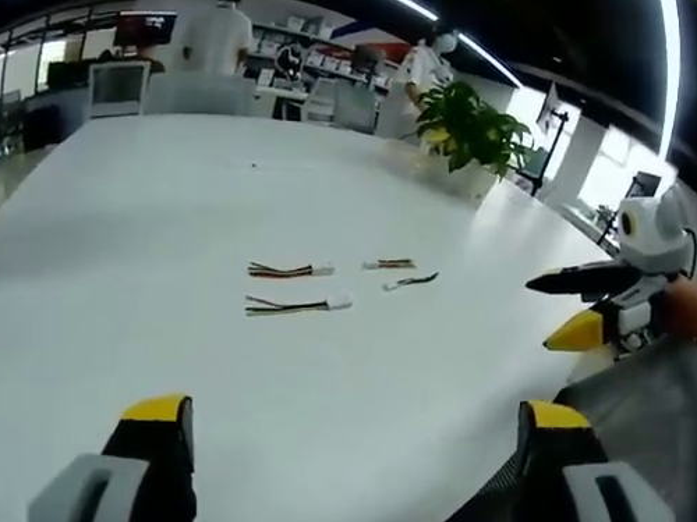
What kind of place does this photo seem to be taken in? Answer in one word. Office
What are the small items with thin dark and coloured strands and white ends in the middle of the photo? They are short pieces of wire with white connectors.
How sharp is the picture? Somewhat soft and blurry
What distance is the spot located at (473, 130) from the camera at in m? 0.690
